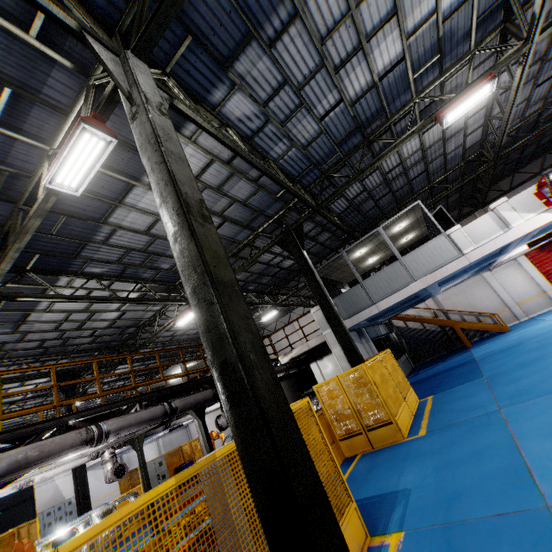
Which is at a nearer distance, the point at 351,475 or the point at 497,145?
the point at 351,475

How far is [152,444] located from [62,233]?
99.9ft

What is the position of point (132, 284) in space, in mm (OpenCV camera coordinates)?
(-6341, 362, 12188)

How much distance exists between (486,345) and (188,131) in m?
18.8

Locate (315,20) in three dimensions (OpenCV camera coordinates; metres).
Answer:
(0.87, -5.69, 6.14)

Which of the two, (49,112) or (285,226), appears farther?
(285,226)

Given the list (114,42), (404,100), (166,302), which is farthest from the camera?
(166,302)

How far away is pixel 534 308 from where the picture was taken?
18531mm

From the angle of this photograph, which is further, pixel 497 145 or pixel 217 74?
pixel 497 145

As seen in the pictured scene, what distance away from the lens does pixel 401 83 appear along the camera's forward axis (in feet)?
28.5

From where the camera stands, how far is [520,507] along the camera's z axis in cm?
360

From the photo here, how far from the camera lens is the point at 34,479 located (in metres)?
8.66

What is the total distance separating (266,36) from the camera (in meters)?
6.02

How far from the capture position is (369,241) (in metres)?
13.9

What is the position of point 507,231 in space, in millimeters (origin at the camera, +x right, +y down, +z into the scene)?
(8705, -1670, 10375)

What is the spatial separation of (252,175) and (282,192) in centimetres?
186

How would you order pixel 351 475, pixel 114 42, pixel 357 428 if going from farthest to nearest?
pixel 357 428, pixel 351 475, pixel 114 42

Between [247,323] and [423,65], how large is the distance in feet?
33.3

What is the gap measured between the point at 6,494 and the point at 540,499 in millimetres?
12783

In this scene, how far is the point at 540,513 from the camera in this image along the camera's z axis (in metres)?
3.38

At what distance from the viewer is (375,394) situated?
833cm

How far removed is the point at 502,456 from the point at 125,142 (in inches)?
399

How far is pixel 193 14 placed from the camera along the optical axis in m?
5.20
